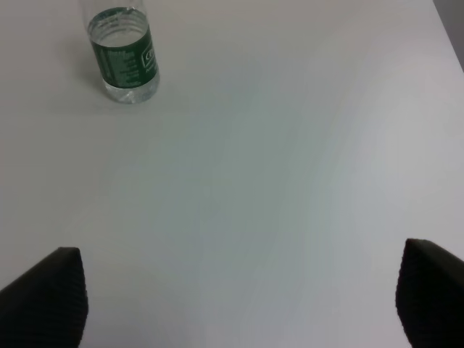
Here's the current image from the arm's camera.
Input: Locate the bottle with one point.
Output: (124, 57)
